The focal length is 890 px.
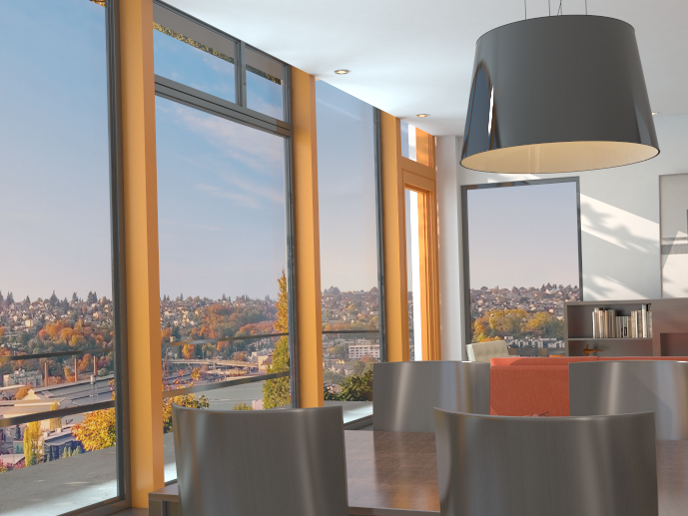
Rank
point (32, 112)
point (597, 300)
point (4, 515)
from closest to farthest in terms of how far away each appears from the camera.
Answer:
point (4, 515)
point (32, 112)
point (597, 300)

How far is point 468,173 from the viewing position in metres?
10.4

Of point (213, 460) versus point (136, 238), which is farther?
point (136, 238)

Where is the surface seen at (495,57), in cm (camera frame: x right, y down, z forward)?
(41, -55, 242)

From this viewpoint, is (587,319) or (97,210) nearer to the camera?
(97,210)

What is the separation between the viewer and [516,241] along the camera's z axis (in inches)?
403

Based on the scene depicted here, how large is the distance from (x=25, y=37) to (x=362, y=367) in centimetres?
483

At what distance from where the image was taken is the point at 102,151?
5423 millimetres

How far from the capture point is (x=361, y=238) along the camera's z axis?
885cm

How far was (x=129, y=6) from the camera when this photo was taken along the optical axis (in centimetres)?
556

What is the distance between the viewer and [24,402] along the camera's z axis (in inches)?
187

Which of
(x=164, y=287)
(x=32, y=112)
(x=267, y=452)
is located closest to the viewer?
(x=267, y=452)

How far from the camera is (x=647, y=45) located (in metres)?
6.83

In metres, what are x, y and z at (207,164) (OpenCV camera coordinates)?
(-0.97, -0.67, 6.43)

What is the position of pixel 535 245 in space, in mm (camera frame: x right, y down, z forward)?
(2214, -150, 10135)

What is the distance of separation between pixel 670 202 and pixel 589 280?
1.23m

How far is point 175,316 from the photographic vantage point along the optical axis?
5.99m

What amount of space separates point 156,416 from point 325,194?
3268 mm

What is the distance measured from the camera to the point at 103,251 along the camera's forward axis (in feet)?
17.6

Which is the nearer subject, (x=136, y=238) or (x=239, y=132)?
(x=136, y=238)

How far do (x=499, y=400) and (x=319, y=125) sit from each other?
3681 mm

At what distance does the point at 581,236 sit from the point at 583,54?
7813 mm

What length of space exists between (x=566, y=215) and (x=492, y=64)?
787 cm
